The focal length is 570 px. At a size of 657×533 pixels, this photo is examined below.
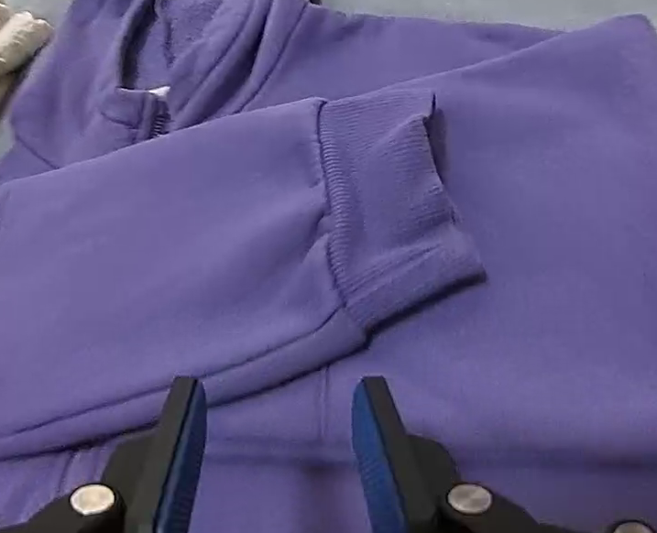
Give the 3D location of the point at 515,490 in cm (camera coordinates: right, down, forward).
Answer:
(5.6, 6.5, 14.9)

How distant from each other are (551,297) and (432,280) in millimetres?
41

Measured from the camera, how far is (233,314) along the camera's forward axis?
205 mm

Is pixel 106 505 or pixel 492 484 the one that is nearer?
pixel 106 505

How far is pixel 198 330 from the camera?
20.6 centimetres

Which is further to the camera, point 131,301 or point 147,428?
point 131,301

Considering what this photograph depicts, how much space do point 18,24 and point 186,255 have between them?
0.365m

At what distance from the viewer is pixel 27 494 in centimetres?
19.1

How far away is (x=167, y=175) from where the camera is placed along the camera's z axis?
257 mm

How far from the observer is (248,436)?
0.181 m

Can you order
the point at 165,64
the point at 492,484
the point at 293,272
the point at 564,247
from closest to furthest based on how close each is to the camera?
the point at 492,484
the point at 564,247
the point at 293,272
the point at 165,64

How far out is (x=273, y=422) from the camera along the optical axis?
7.12 inches

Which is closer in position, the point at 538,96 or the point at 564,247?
the point at 564,247

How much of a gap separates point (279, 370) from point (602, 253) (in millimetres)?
118

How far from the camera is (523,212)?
196 mm

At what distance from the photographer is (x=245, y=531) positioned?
0.540 ft

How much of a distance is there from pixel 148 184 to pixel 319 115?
9.0 centimetres

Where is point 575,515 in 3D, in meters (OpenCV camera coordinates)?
(0.072, 0.071, 0.138)

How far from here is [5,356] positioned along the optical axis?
8.98 inches

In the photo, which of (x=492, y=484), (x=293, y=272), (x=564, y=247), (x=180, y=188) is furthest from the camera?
(x=180, y=188)

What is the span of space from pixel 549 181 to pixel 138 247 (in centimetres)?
17.6

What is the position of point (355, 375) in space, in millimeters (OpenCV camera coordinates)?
(9, 36, 183)

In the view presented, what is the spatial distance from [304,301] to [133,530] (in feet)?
0.434
